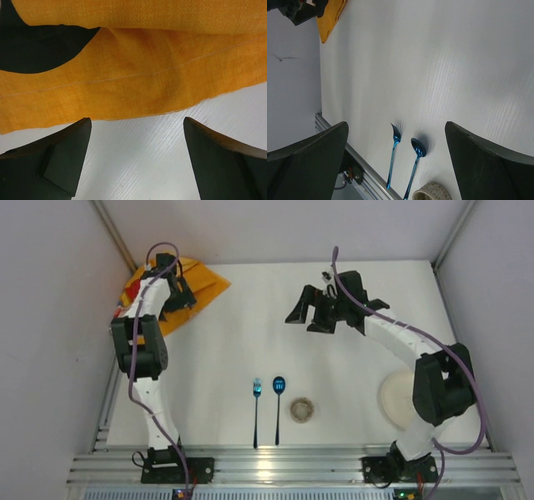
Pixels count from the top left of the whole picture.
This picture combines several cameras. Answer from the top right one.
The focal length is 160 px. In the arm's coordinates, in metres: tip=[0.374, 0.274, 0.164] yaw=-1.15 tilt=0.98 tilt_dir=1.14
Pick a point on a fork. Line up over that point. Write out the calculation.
Fork: at (396, 135)
Going straight down, the gripper lands at: (462, 101)
Error right in the picture: about -0.146 m
Error up in the picture: about -0.100 m
Picture right, in the arm's axes = (cos(yaw), sin(yaw)) = (cos(-1.15), sin(-1.15)) = (0.408, -0.913)
Picture up, in the arm's axes = (-sin(yaw), cos(yaw)) = (0.913, 0.408)
Move = error right * picture right + error up * picture up = -0.146 * (0.408, -0.913) + (-0.100) * (0.913, 0.408) = (-0.151, 0.092) m
New position = tip + move = (0.374, 0.274) + (-0.151, 0.092) = (0.223, 0.366) m
Length of the move = sqrt((-0.151)^2 + 0.092^2) = 0.177 m
Lined up already (within 0.02 m)? 0.177 >= 0.02, so no
